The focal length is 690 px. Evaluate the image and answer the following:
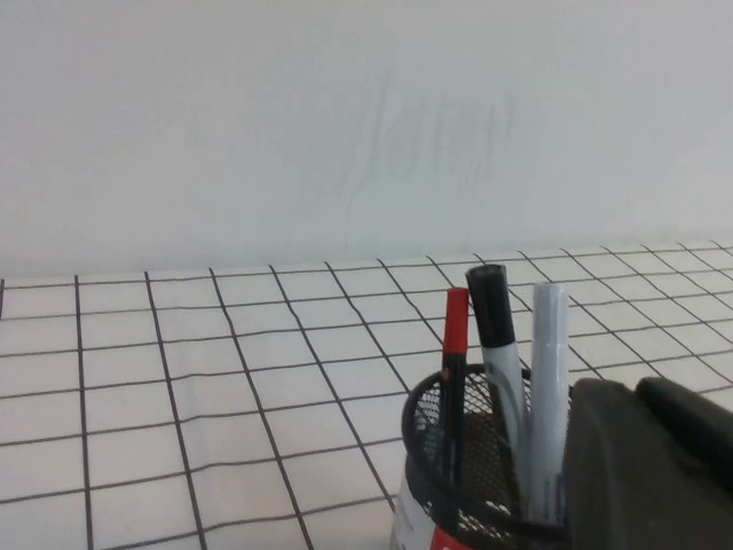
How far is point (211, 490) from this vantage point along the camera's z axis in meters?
0.36

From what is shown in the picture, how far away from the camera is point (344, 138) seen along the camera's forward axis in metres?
0.55

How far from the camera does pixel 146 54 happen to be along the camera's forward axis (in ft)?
1.55

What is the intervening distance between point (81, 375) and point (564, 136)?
44.1 cm

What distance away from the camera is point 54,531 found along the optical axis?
329 mm

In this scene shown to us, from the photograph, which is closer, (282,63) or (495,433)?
(495,433)

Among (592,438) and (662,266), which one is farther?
(662,266)

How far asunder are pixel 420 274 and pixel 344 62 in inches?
7.55

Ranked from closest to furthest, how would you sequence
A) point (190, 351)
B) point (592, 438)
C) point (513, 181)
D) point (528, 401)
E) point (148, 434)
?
point (592, 438) → point (528, 401) → point (148, 434) → point (190, 351) → point (513, 181)

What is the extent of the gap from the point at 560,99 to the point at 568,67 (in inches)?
1.06

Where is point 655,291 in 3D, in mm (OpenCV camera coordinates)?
(265, 6, 625)

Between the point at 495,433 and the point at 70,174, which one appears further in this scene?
the point at 70,174

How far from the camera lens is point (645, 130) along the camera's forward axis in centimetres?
64.2

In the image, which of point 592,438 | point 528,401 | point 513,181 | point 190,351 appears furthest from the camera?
point 513,181

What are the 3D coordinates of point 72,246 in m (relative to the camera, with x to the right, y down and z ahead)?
(-0.216, -0.028, 0.526)

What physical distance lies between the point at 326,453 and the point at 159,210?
246mm

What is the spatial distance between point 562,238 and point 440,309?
0.19 metres

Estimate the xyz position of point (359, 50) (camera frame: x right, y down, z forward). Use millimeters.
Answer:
(0, -174, 519)

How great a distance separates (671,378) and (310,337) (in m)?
0.26

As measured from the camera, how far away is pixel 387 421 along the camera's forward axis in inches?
16.83

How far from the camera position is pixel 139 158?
0.51 metres

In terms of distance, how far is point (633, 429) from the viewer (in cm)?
9.3

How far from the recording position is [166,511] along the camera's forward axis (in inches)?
13.63
